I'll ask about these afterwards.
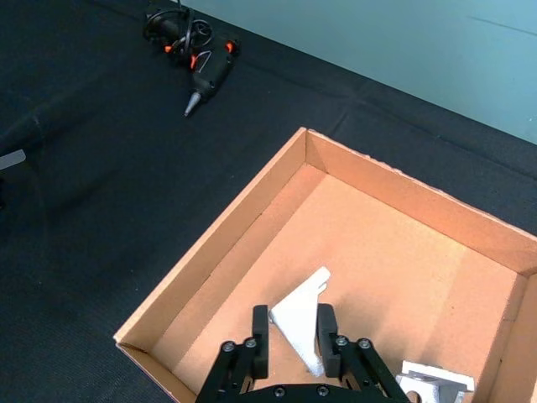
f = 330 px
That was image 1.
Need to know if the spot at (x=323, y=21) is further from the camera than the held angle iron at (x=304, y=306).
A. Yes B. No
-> A
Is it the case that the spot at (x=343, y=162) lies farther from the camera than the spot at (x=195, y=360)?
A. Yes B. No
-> A
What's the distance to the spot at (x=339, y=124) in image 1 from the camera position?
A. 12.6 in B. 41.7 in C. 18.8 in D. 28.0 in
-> A
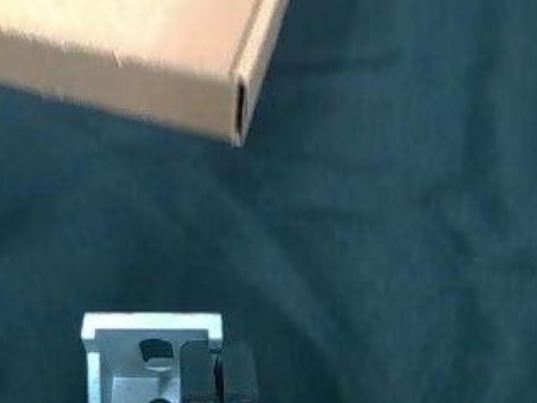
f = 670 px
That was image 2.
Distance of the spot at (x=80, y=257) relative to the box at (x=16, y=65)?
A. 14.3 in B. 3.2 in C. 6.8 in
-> B
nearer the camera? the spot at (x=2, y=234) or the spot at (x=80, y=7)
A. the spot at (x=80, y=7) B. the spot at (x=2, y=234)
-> B
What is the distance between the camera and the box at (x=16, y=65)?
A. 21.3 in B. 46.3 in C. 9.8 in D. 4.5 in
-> C
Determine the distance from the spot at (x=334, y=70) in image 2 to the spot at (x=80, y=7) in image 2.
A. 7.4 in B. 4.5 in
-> B
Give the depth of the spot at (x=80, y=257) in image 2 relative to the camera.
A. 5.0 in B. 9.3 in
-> B
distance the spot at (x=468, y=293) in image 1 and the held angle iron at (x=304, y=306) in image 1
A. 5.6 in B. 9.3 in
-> A
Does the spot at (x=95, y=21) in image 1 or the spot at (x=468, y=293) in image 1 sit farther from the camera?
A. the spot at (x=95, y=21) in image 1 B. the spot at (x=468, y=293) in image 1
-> A
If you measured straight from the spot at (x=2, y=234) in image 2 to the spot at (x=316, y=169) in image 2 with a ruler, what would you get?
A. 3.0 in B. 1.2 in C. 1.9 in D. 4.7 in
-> D
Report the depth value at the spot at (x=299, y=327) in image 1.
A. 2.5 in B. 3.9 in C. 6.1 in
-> C
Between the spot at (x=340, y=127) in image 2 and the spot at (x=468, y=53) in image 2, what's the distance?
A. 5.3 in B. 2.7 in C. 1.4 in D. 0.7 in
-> B
